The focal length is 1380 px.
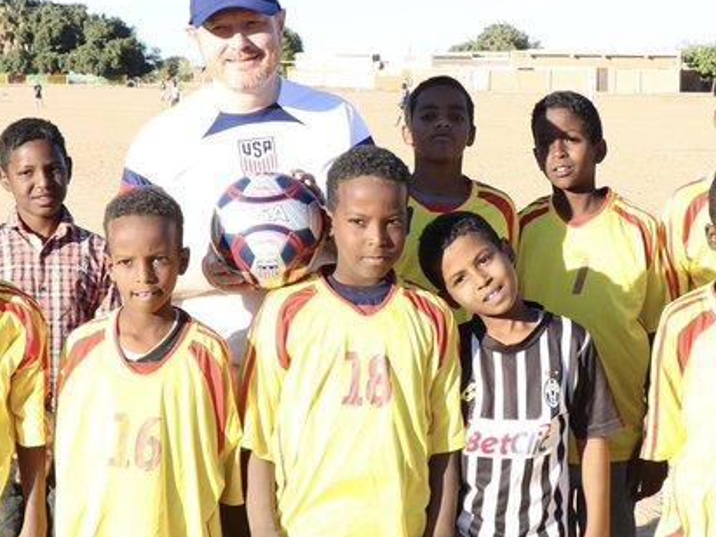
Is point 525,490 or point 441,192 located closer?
point 525,490

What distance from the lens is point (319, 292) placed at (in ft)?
13.1

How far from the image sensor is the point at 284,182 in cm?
423

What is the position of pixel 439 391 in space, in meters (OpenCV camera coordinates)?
(0.24, 0.35, 3.97)

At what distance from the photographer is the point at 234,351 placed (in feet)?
14.1

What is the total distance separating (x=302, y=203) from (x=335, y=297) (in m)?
0.35

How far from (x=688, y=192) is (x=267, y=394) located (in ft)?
6.13

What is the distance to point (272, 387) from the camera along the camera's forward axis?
3.99 metres

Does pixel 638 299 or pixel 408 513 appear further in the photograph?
pixel 638 299

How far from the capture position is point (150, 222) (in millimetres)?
3927

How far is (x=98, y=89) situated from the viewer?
70958 millimetres

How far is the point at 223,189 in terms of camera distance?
175 inches

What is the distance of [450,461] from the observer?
13.1 feet

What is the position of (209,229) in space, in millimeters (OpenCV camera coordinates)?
(-456, -123, 4356)

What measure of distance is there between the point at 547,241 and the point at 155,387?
1.54m

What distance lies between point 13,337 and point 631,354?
1.99m

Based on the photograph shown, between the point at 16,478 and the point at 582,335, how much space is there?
200cm

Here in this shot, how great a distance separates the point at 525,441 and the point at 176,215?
1198 millimetres

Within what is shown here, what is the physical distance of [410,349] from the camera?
3927mm

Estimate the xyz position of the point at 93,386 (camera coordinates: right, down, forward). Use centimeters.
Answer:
(-73, 33, 395)
